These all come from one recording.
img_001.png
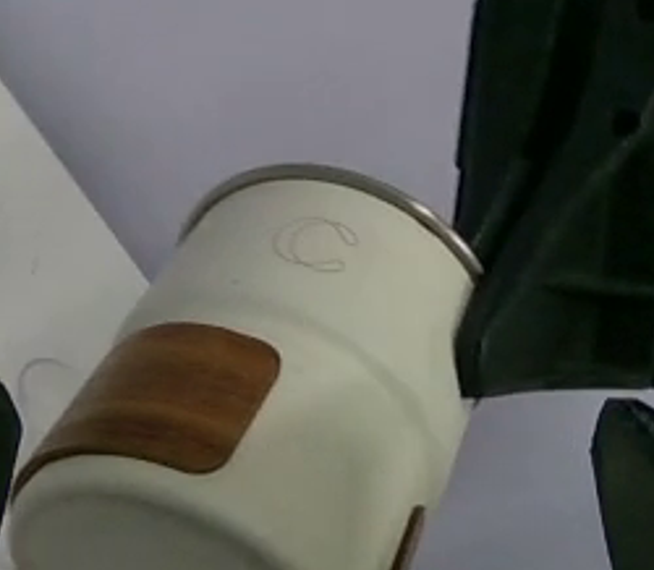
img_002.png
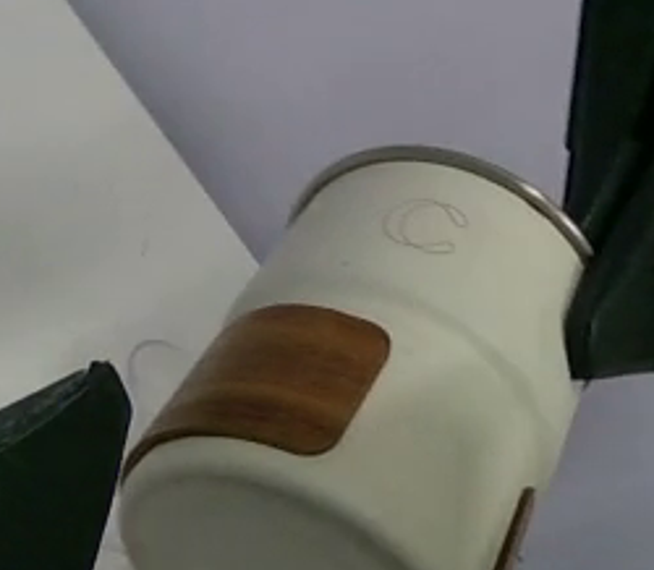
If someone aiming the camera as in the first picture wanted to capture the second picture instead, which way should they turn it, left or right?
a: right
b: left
b
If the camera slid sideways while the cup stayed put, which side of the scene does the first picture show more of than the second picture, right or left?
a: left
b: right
b
